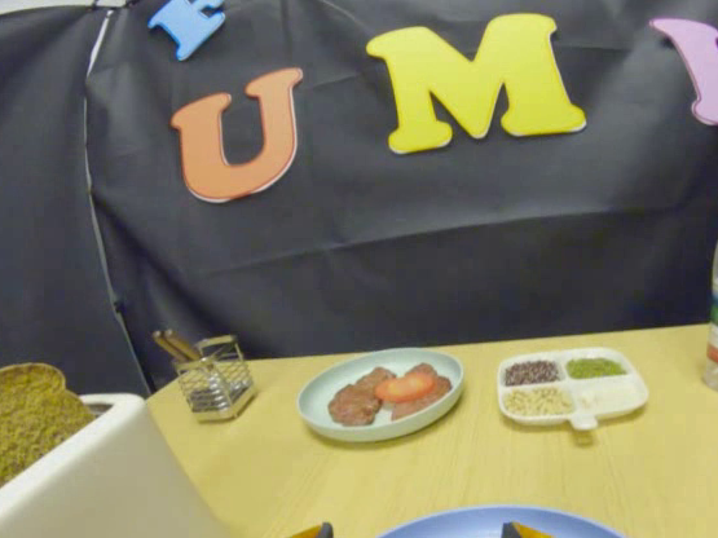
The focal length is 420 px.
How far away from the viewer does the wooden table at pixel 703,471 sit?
Approximately 20.1cm.
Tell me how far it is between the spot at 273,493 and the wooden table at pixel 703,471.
I'd say 37.2cm.
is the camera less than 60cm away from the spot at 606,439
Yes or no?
Yes
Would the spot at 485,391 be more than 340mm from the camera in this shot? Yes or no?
Yes
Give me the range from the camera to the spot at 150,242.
Approximately 89.4cm.
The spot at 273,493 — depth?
I'd estimate 31.4cm.
